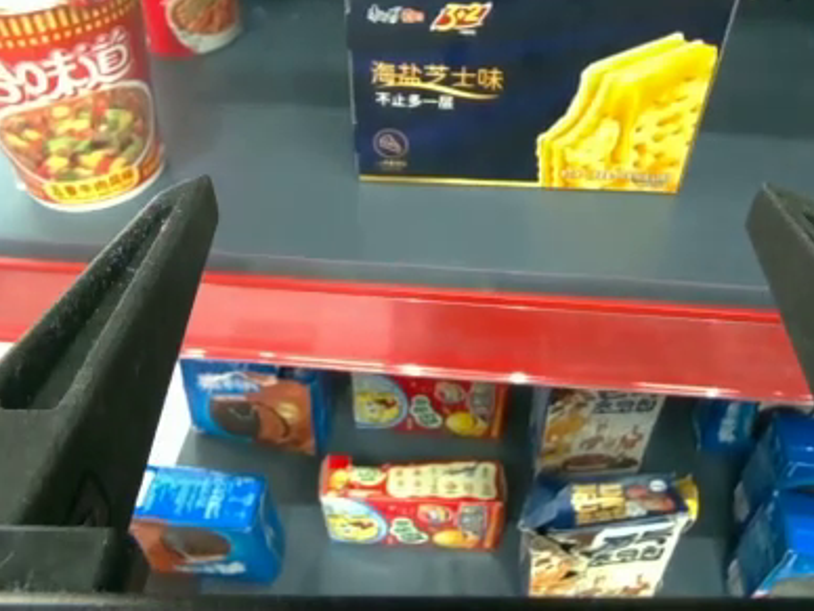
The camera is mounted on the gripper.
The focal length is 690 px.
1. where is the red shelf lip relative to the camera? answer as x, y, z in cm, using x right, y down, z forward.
[4.8, 4.0, 29.3]
